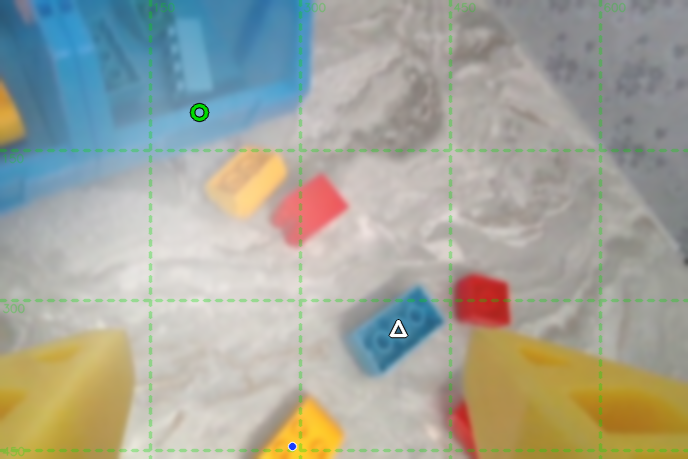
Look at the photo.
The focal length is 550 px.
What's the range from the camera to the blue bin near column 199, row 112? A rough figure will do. Its depth is about 354 mm.
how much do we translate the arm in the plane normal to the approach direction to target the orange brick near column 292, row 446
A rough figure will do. The offset is 2 mm to the left and 217 mm down.
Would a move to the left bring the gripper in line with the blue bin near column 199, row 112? Yes.
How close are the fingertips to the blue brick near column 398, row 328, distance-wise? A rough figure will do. Distance is 300 mm.
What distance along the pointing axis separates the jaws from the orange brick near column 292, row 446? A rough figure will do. About 142 mm, forward only.
